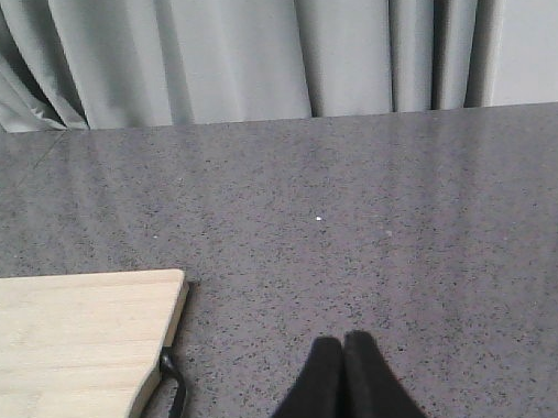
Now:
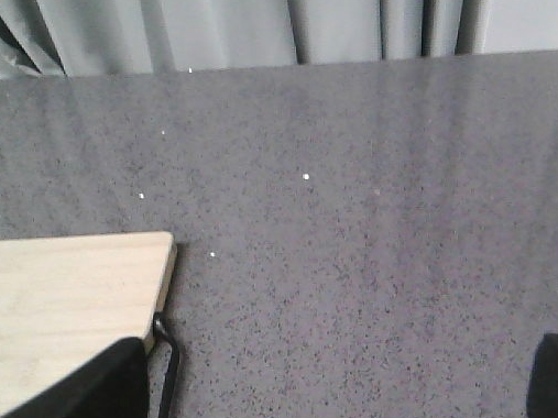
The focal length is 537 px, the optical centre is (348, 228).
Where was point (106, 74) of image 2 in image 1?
[127, 127]
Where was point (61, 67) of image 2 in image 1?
[85, 121]
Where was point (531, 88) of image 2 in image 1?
[540, 137]
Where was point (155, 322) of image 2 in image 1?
[163, 358]
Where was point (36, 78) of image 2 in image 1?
[61, 131]
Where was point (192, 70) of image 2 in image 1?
[210, 123]
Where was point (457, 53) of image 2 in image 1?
[466, 106]
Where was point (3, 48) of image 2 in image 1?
[31, 102]
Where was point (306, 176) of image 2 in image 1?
[318, 218]
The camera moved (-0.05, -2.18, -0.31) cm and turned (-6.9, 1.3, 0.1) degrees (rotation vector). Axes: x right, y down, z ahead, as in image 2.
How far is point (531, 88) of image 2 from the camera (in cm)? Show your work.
Same point in image 1: (540, 137)
Lens distortion: small
With the camera's turn undone = (540, 137) rotated by (6.9, -1.3, -0.1) degrees = (531, 69)
Disparity in y = 69 − 88 = -19 px
Pixels from centre = 69 − 228 = -159 px
Depth = (focal length × move down − pixels from centre × move ahead) ÷ disparity = (537 × (-2.18) − (-159) × (-0.31)) ÷ (-19) = (-1170.66 − 49.29) ÷ (-19) = -1219.95 ÷ (-19) = 64.2 cm
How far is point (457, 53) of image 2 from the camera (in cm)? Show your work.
Same point in image 1: (466, 106)
Lens distortion: small
With the camera's turn undone = (466, 106) rotated by (6.9, -1.3, -0.1) degrees = (457, 36)
Disparity in y = 36 − 53 = -17 px
Pixels from centre = 36 − 228 = -192 px
Depth = (focal length × move down − pixels from centre × move ahead) ÷ disparity = (537 × (-2.18) − (-192) × (-0.31)) ÷ (-17) = (-1170.66 − 59.52) ÷ (-17) = -1230.18 ÷ (-17) = 72.4 cm
